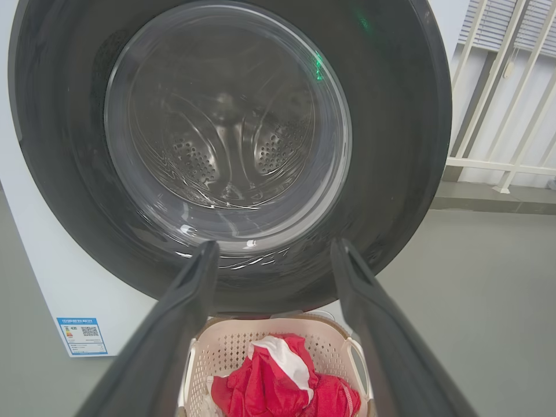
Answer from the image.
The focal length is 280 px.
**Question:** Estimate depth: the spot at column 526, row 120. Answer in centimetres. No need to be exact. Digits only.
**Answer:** 140

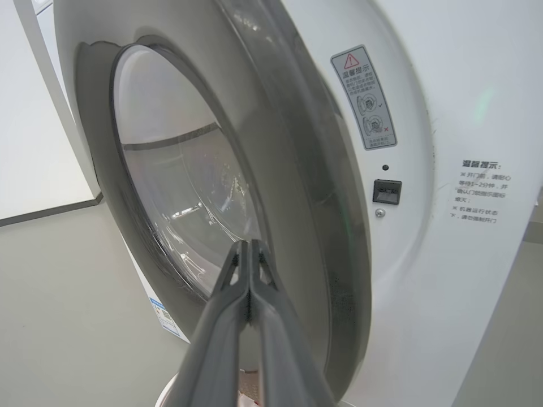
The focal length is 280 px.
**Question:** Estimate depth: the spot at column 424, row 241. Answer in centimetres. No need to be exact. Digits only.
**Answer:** 28

